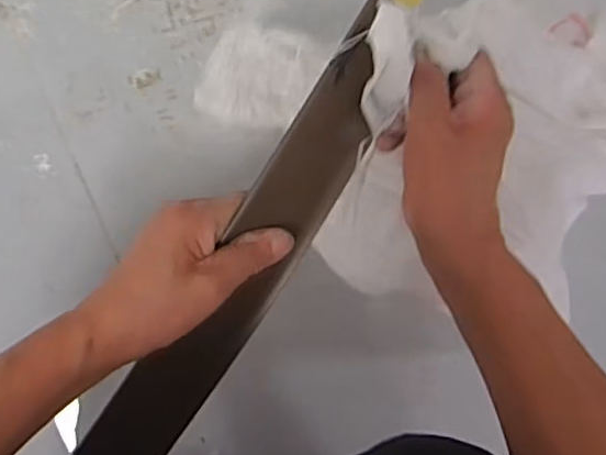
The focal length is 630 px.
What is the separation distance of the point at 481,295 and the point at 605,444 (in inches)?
3.69

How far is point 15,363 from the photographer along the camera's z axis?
332 millimetres

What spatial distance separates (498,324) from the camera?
365mm

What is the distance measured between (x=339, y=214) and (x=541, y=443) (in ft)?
0.572

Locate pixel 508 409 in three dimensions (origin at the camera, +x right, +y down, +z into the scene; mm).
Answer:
(116, 101, 384)

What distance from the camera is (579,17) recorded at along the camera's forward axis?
0.535 metres

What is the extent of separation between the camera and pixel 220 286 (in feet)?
1.193

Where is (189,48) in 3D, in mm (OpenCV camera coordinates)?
(-120, -188, 634)

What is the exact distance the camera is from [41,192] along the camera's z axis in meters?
0.633

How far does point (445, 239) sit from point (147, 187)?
0.369 meters

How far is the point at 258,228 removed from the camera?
0.388m

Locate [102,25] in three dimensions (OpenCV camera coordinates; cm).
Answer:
(-20.9, -21.1, 62.2)

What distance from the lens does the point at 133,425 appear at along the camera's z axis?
1.413 feet

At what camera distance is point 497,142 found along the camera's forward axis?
0.372 metres

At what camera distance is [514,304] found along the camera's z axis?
364 mm
